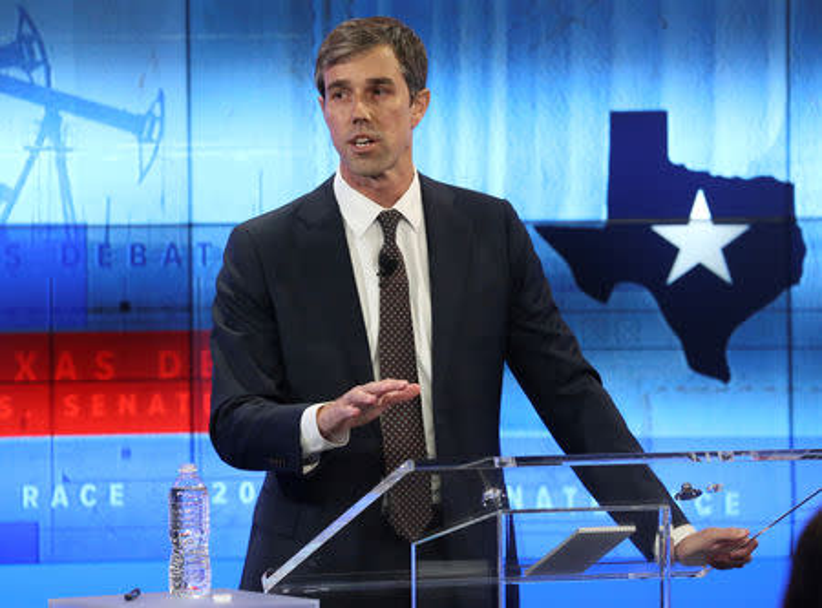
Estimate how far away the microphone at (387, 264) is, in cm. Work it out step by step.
Opposite edges: (386, 251), (386, 278)
Physical size across the line of sight ≈ 4.0 cm
Size in the image = 278 − 251 = 27 px
Focal length ≈ 8180 px
Depth = focal length × physical size / size in the image = 8180 × 4.0 / 27 = 1211.9 cm
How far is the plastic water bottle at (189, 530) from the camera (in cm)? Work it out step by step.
Opposite edges: (190, 463), (189, 596)
Physical size across the line of sight ≈ 19.6 cm
Size in the image = √((190 − 189)² + (596 − 463)²) = 133 px
Depth = focal length × physical size / size in the image = 8180 × 19.6 / 133 = 1205.5 cm
